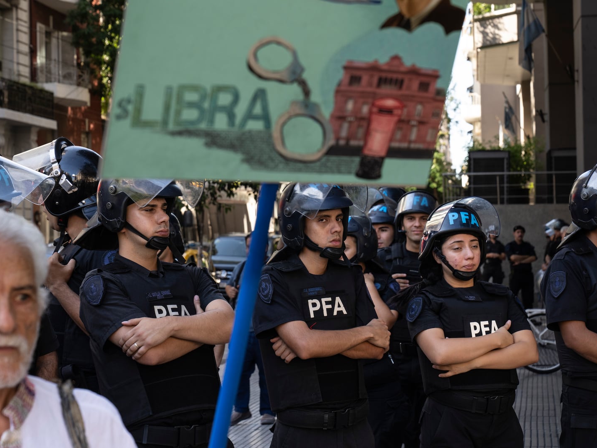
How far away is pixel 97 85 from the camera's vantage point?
3242cm

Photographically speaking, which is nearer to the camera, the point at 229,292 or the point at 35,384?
the point at 35,384

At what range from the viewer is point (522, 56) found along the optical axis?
24.4 meters

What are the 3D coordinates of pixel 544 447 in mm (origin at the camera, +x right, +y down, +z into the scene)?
(2219, 2015, 7533)

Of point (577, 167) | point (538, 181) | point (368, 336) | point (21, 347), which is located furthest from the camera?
point (538, 181)

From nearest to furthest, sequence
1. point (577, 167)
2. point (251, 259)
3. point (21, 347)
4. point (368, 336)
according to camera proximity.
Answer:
1. point (21, 347)
2. point (251, 259)
3. point (368, 336)
4. point (577, 167)

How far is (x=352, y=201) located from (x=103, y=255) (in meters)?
1.46

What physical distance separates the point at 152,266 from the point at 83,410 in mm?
2048

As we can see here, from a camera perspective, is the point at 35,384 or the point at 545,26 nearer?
the point at 35,384

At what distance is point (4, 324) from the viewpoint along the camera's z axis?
6.46ft

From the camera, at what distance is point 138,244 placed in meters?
4.04

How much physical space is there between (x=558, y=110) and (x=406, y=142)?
2104 cm

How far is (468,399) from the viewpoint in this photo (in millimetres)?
4505

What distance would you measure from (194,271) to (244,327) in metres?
1.92

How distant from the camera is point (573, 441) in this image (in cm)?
466

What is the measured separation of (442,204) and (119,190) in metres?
2.07

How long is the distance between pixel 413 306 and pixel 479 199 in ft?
4.49

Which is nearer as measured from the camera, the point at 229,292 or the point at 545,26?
the point at 229,292

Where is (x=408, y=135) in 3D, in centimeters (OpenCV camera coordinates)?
(28, -22, 209)

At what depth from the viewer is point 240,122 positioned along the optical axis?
6.47ft

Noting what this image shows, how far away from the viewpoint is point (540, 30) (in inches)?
748

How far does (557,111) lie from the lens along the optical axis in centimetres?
2193

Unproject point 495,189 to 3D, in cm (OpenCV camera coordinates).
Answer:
(539, -94, 2278)
